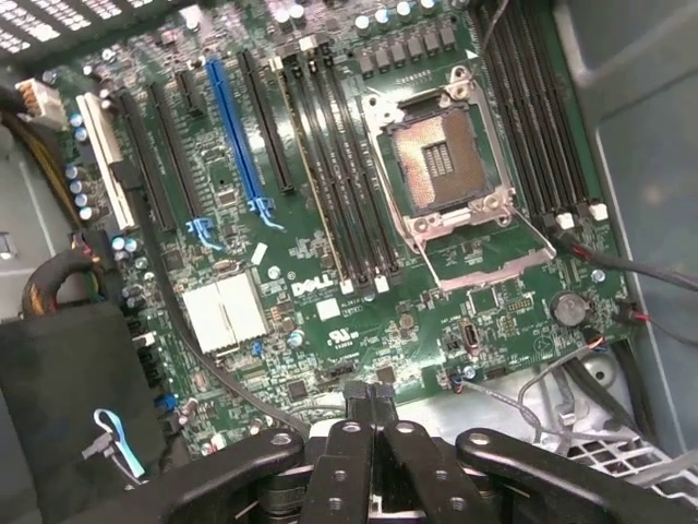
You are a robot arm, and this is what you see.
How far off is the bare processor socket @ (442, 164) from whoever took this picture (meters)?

0.268 meters

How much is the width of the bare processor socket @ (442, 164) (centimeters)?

4.8 centimeters

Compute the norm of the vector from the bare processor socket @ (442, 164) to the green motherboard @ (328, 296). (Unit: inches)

4.3 inches

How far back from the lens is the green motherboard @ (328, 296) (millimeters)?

278 millimeters

